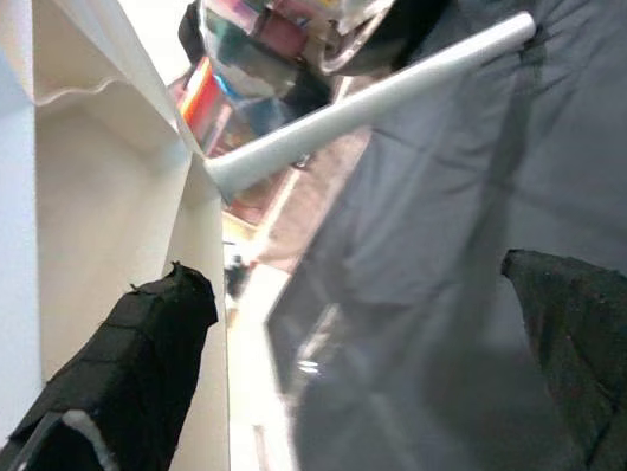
1. Find the depth of pixel (609, 363).
71 millimeters, roughly.
2. At what distance from the camera does pixel (602, 336) appear?
Close to 72 millimeters.
3. Please report the distance between the lens and pixel (619, 334).
68 millimeters.
4. what is distance of pixel (542, 352) to the camera
Estimated at 92 millimeters.
5. Would you say pixel (212, 316) or pixel (112, 346) is farther from the camera?
pixel (212, 316)
